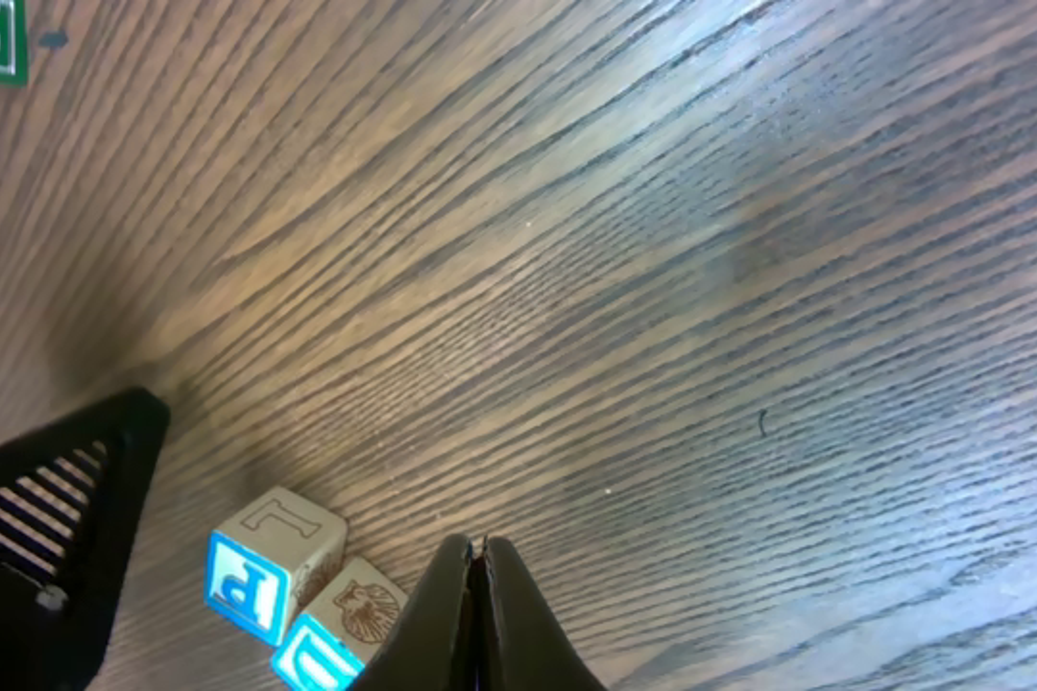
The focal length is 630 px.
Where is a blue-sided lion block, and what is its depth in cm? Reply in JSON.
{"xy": [277, 546], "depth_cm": 18.4}
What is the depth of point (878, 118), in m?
0.122
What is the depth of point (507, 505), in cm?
17.8
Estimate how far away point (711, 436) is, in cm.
15.0
